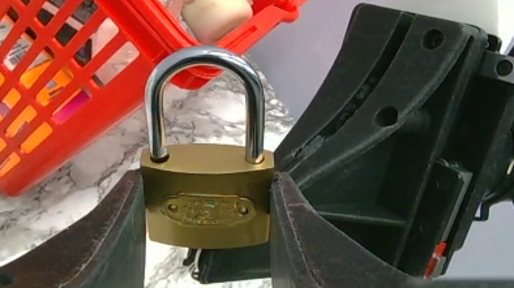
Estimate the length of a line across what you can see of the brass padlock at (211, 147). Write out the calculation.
Actual size ≈ 3.1 cm
Opposite edges: (149, 147), (262, 147)
Apparent size = 262 - 149 = 113 px
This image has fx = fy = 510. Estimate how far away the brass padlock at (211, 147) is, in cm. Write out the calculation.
Distance from the camera = focal length · actual size / apparent size = 510 · 3.1 / 113 = 14.0 cm
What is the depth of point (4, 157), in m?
0.367
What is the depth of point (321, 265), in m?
0.080
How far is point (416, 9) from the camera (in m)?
0.214
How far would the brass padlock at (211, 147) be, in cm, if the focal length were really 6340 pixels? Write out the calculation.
Distance from the camera = focal length · actual size / apparent size = 6340 · 3.1 / 113 = 173.9 cm
